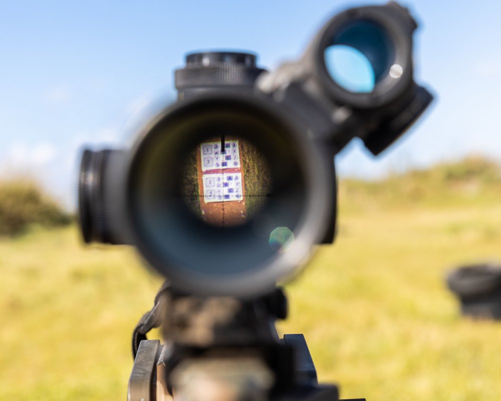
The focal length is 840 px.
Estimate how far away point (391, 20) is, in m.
0.187
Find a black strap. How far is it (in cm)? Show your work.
Pixel: (149, 319)
Endpoints: (132, 355), (169, 283)
Size in pixels = √((169 − 132)² + (355 − 283)²) = 81 px
Real size ≈ 2.2 cm
Depth = focal length × real size / size in pixels = 840 × 2.2 / 81 = 22.8 cm
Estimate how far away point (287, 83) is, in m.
0.180
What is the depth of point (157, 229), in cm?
18.0
